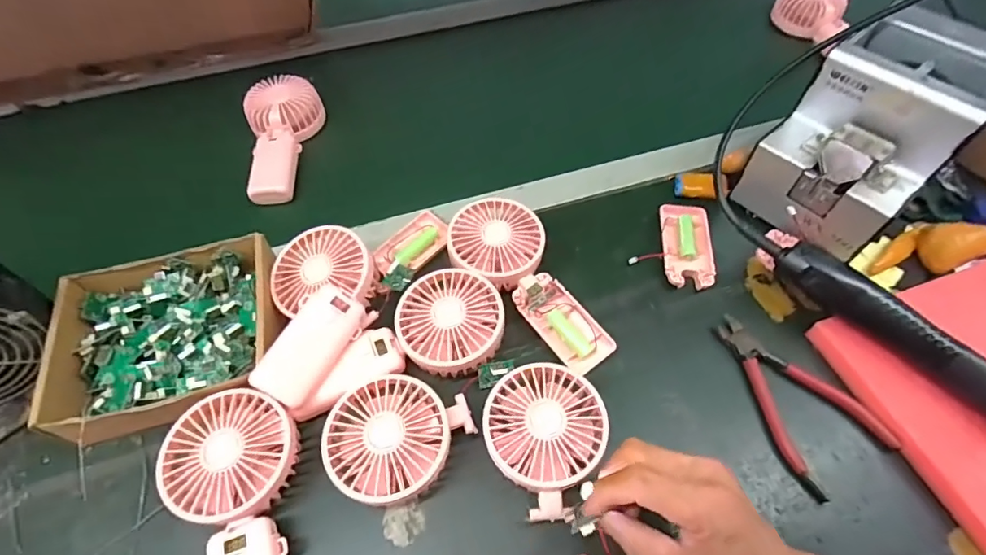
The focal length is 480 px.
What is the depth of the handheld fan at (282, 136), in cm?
54.9
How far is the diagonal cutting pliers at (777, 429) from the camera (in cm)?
39.2
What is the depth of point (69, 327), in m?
0.380
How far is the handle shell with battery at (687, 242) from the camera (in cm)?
47.5
